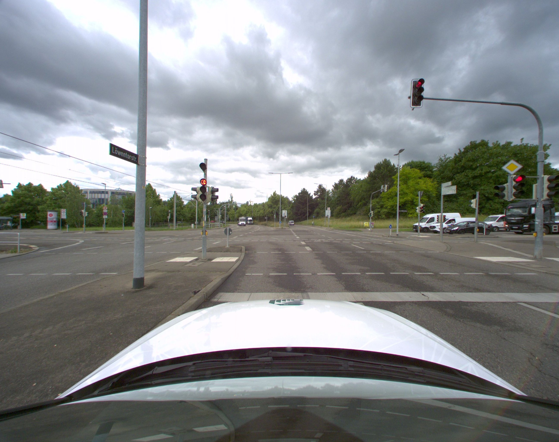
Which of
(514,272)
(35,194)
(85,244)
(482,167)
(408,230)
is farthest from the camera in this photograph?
(35,194)

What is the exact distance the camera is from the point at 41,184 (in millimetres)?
56378

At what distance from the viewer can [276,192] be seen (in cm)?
6365

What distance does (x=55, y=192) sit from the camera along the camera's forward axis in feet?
171

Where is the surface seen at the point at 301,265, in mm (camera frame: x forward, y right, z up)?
(7092, 613, -1542)

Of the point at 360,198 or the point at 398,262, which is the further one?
the point at 360,198

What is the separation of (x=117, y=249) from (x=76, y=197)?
161 ft

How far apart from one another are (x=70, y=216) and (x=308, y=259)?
5930 centimetres

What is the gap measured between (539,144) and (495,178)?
45355 millimetres

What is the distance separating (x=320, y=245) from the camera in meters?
12.9

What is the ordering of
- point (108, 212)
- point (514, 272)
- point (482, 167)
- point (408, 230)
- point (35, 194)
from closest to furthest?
point (514, 272) → point (408, 230) → point (482, 167) → point (108, 212) → point (35, 194)

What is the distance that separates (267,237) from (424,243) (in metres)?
12.9

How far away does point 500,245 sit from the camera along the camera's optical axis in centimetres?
1173

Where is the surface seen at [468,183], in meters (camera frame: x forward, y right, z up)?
(43.65, 38.60, 7.55)

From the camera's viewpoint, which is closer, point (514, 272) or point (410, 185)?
point (514, 272)

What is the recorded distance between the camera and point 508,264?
698cm

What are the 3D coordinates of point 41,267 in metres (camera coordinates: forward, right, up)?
(7.30, -8.43, -1.63)

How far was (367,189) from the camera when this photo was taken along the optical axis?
54.0 meters

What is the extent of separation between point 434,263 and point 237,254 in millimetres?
7542

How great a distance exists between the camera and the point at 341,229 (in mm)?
36501

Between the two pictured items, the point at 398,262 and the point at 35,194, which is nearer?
the point at 398,262

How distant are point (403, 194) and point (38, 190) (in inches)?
3616

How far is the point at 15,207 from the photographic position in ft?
168
